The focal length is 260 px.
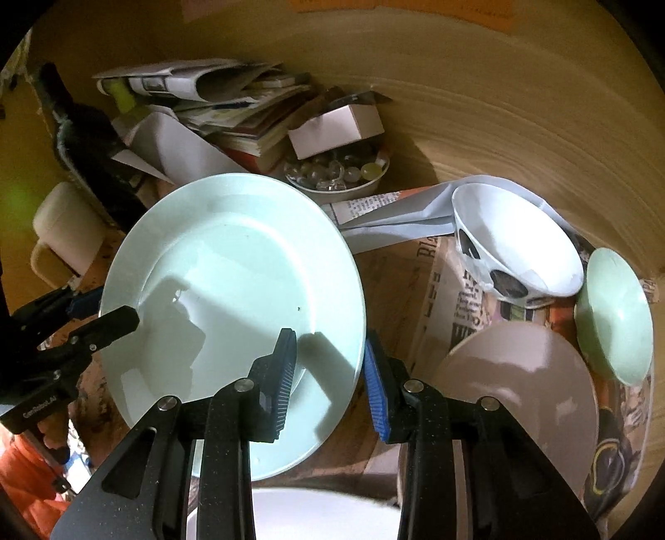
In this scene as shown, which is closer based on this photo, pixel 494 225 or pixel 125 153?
pixel 125 153

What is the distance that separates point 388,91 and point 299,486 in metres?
0.340

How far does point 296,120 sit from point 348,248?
16.1 cm

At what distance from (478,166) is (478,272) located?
13.0 centimetres

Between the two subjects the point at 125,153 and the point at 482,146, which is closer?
the point at 125,153

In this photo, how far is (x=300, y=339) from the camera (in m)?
0.127

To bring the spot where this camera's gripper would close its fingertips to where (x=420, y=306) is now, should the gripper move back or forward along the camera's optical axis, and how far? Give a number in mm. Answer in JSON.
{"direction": "forward", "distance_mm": 64}

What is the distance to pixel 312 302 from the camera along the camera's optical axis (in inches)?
5.13

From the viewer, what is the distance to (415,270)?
209mm

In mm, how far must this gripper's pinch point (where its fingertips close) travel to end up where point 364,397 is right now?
63

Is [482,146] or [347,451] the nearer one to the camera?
[347,451]

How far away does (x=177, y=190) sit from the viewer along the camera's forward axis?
5.78 inches

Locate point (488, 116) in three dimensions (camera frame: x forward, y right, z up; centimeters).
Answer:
(16.8, 15.1, 14.7)

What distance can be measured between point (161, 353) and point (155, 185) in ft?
0.622

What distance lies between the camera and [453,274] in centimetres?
20.3

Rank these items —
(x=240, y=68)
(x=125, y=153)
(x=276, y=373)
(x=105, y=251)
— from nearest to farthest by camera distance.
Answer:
(x=276, y=373) → (x=125, y=153) → (x=240, y=68) → (x=105, y=251)

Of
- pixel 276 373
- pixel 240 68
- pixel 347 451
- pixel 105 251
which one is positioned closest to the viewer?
pixel 276 373

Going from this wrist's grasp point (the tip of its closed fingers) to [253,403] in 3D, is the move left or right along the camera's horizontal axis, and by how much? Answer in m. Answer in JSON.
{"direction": "left", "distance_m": 0.023}

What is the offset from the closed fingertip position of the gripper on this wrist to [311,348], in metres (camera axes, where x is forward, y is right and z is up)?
(-0.006, -0.008, 0.000)

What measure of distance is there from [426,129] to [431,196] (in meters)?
0.077

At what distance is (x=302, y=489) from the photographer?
0.106m

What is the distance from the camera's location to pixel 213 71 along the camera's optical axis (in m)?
0.155

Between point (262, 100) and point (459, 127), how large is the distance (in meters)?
0.186

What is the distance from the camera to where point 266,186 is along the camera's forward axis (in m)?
0.138

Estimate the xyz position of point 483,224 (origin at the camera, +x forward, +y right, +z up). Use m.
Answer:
(0.225, 0.163, 0.052)

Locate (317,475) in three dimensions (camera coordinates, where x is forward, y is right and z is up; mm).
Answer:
(133, -5, -134)

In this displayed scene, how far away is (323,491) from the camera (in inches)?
4.15
